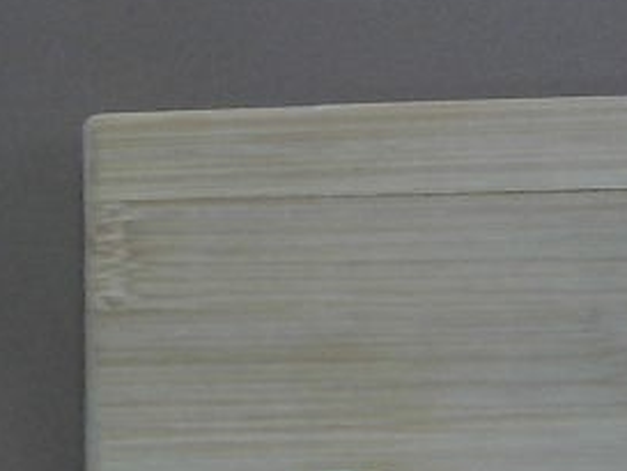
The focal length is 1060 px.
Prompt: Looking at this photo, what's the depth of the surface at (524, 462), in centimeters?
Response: about 22.6 centimeters

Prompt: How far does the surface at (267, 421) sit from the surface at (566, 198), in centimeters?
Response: about 7.8 centimeters

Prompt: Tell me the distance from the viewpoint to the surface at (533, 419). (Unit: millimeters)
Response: about 226 millimeters

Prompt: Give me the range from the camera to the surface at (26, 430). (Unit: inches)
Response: about 9.5 inches

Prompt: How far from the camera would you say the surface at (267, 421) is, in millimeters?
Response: about 226 millimeters

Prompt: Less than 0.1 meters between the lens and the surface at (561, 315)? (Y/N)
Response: N

